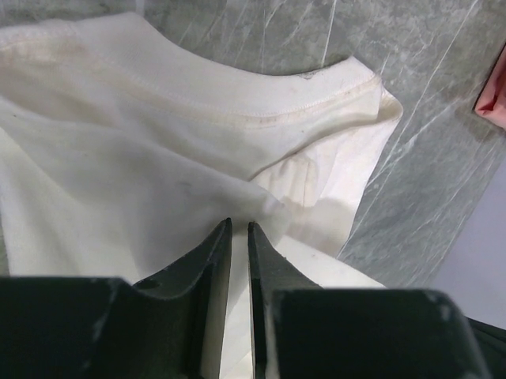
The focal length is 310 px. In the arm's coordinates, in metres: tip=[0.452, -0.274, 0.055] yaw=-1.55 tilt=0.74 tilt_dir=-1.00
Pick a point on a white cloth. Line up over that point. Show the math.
White cloth: at (137, 141)
Where the gripper would land: (221, 213)
Offset right in the picture: about -0.032 m
Offset up in the picture: about 0.044 m
Picture right, in the arm's axes = (cos(yaw), sin(yaw)) = (cos(-1.55), sin(-1.55)) = (0.021, -1.000)
Picture up, in the arm's axes = (-sin(yaw), cos(yaw)) = (1.000, 0.021)
Move = offset right * picture right + offset up * picture up = -0.032 * (0.021, -1.000) + 0.044 * (1.000, 0.021) = (0.043, 0.033) m
Target = tip + move = (0.452, -0.274) + (0.043, 0.033) = (0.495, -0.241) m
Length of the move = sqrt(0.043^2 + 0.033^2) = 0.054 m
Lined up already (within 0.02 m)? 0.054 >= 0.02, so no
